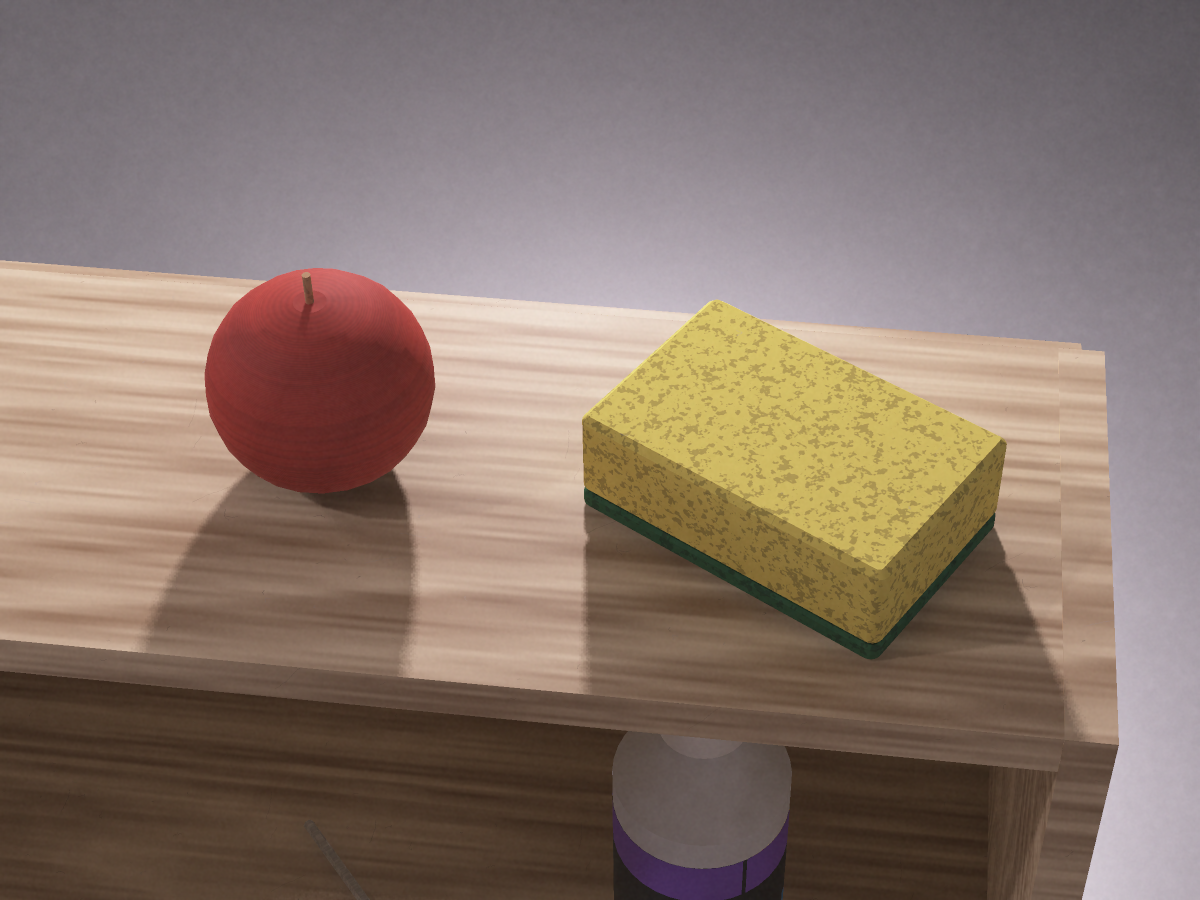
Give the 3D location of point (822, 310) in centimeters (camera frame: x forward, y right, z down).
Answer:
(139.2, 13.5, -8.5)

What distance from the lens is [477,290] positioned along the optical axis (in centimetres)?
140.9

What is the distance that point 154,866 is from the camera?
0.846 meters

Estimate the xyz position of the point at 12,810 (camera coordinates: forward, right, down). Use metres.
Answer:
(0.865, -0.222, 0.136)

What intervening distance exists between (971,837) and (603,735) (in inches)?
5.72

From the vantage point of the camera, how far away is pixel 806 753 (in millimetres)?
879

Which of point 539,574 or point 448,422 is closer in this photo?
point 539,574

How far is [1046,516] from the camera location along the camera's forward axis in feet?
2.239

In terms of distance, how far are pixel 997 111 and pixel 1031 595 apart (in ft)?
3.023

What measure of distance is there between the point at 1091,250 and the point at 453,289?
399 millimetres

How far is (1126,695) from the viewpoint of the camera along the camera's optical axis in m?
1.178

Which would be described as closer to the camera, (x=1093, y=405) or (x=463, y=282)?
(x=1093, y=405)

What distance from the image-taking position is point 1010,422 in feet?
2.332

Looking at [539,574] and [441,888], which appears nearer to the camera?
[539,574]

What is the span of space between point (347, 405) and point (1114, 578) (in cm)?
68.5

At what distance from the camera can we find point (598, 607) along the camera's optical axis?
25.96 inches

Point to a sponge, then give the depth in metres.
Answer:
(793,475), 0.645 metres

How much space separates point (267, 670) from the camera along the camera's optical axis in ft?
2.126
